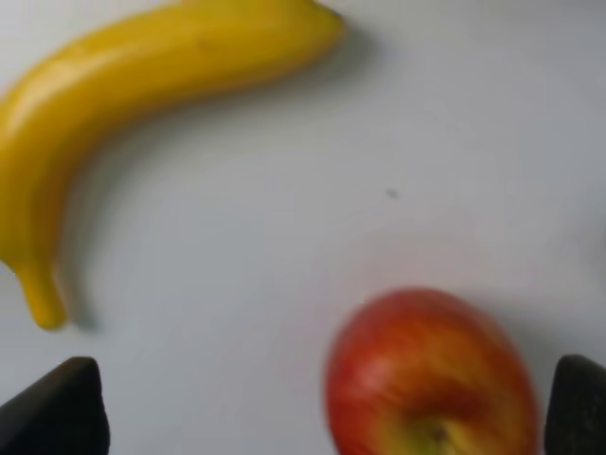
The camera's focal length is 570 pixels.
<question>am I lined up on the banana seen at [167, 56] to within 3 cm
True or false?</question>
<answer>false</answer>
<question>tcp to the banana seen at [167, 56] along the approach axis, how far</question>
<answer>12.4 cm</answer>
